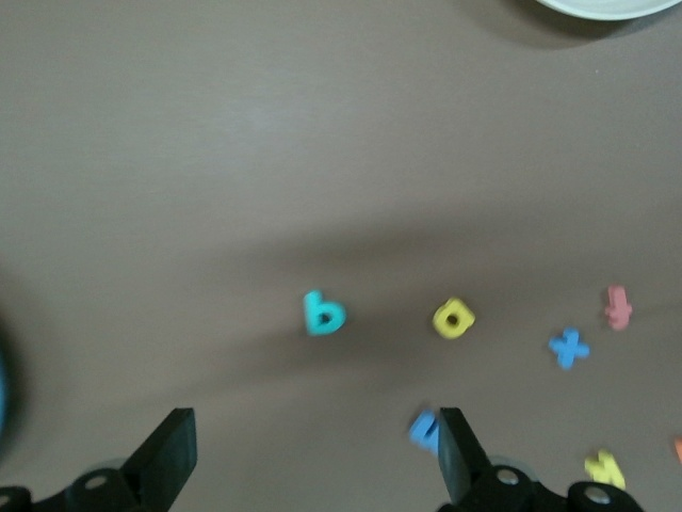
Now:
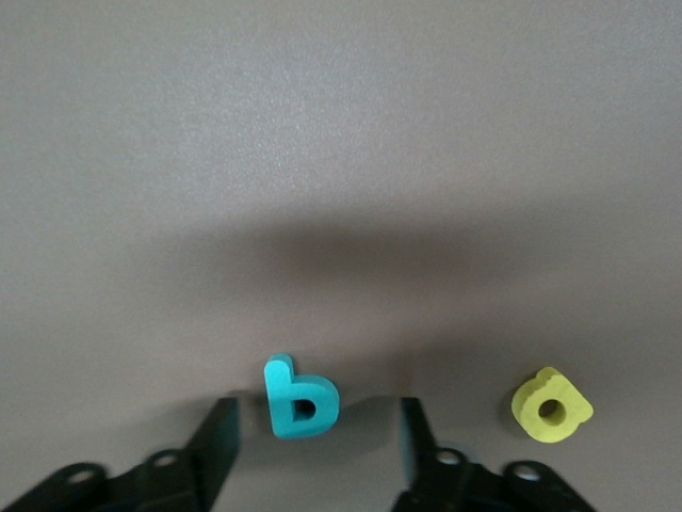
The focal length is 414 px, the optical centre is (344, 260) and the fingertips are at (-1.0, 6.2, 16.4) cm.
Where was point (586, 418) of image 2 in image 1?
[471, 323]
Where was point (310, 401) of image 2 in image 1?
[329, 315]
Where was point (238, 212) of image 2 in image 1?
[287, 228]
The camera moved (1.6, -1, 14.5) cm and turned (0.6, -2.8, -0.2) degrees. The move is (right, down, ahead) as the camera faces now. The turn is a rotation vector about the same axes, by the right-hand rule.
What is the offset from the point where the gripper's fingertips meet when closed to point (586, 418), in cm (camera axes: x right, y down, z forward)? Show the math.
In image 1: (471, 323)
Lens distortion: small
Corrected for the turn = (471, 323) rotated by (-0.6, 2.8, 0.2) degrees = (493, 329)
Shift in x = 493 − 586 = -93 px
Pixels from centre = 493 − 344 = 149 px
Depth = (focal length × move right − pixels from centre × move ahead) / shift = (414 × 1.6 − 149 × 14.5) / (-93) = (662.4 − 2160.5) / (-93) = -1498.1 / (-93) = 16.1 cm
Right of the camera = (x − centre x) × depth / focal length = (586 − 344) × 16.1 / 414 = 9.4 cm
Down from the camera = (y − centre y) × depth / focal length = (418 − 260) × 16.1 / 414 = 6.1 cm
From the fingertips = (right, down, depth) − fingertips = (9.4, 6.1, 16.1) − (-1.0, 6.2, 16.4) = (10.4, -0.1, -0.3) cm
Is that point where the fingertips would close? no
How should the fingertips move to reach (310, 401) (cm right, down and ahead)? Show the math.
In image 1: (329, 315)
Lens distortion: small
Corrected for the turn = (329, 315) rotated by (-0.6, 2.8, 0.2) degrees = (349, 319)
Shift in y = 319 − 401 = -82 px
Pixels from centre = 319 − 260 = 59 px
Depth = (focal length × move down − pixels from centre × move ahead) / shift = (414 × (-1) − 59 × 14.5) / (-82) = (-414 − 855.5) / (-82) = -1269.5 / (-82) = 15.5 cm
Right of the camera = (x − centre x) × depth / focal length = (310 − 344) × 15.5 / 414 = -1.3 cm
Down from the camera = (y − centre y) × depth / focal length = (401 − 260) × 15.5 / 414 = 5.3 cm
From the fingertips = (right, down, depth) − fingertips = (-1.3, 5.3, 15.5) − (-1.0, 6.2, 16.4) = (-0.3, -0.9, -0.9) cm
Is that point where the fingertips would close? maybe
